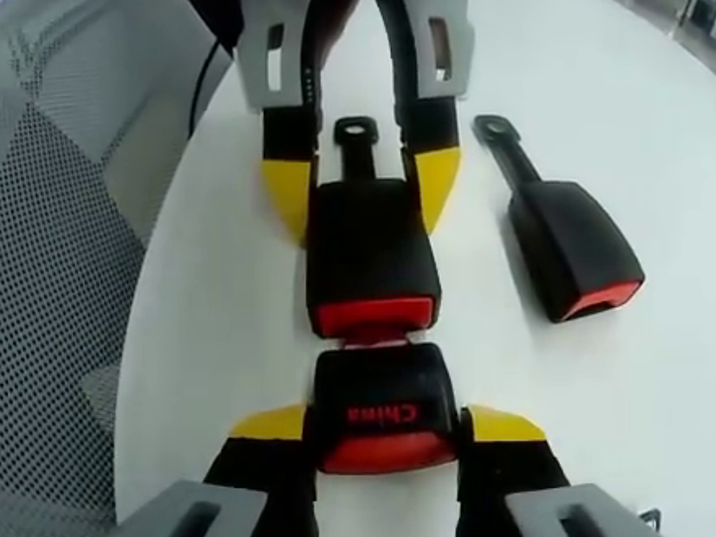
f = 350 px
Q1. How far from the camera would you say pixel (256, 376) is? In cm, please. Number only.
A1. 14.1

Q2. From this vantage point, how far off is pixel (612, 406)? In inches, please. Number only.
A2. 5.0

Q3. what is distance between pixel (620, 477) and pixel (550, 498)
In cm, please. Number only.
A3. 11.0

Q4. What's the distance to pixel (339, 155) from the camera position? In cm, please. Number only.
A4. 21.0

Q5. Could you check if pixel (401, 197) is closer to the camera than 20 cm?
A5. yes

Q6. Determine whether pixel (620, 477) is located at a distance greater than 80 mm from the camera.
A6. yes

